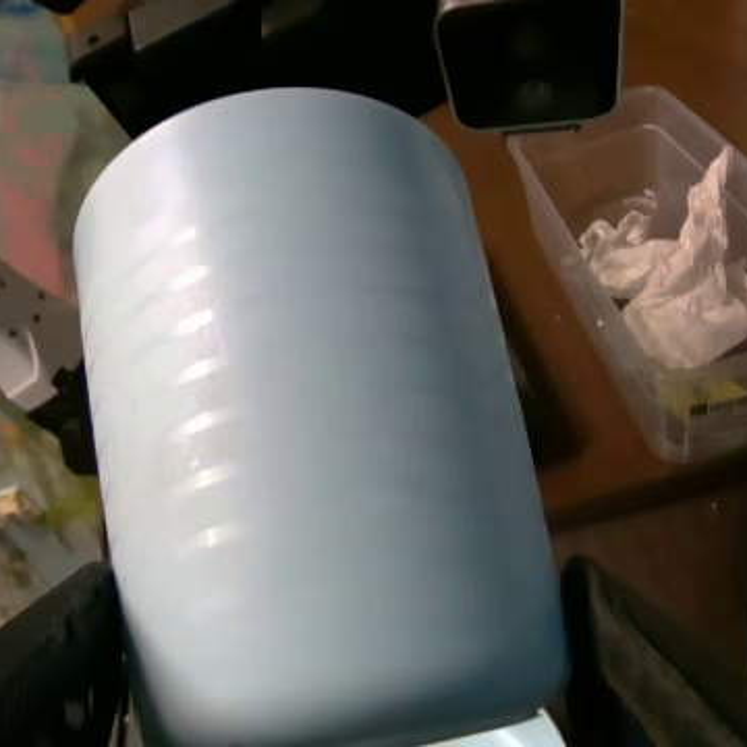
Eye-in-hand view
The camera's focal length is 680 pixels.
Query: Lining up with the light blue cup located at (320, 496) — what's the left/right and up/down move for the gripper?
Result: 0 cm to the right; 3 cm up.
